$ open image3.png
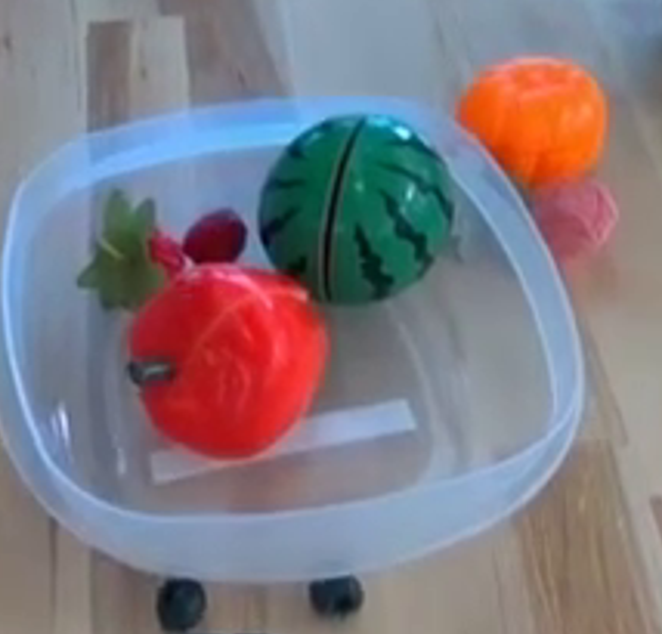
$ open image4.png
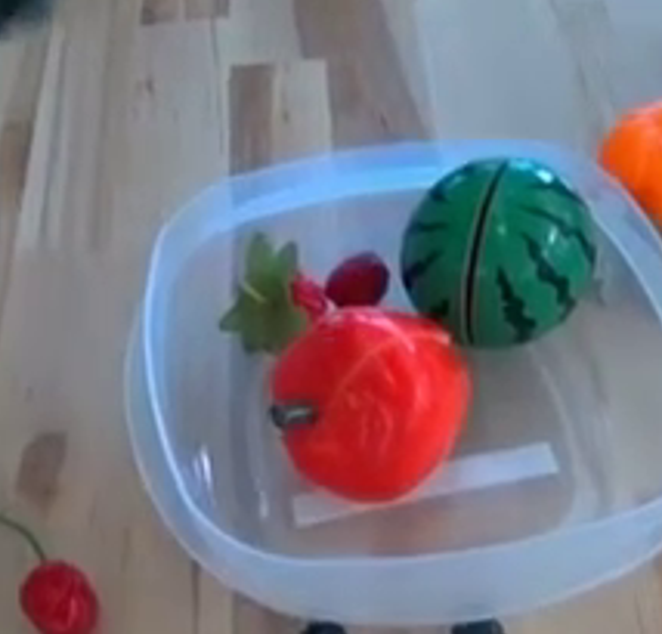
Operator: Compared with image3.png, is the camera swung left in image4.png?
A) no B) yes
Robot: B
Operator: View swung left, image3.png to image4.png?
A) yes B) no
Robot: A
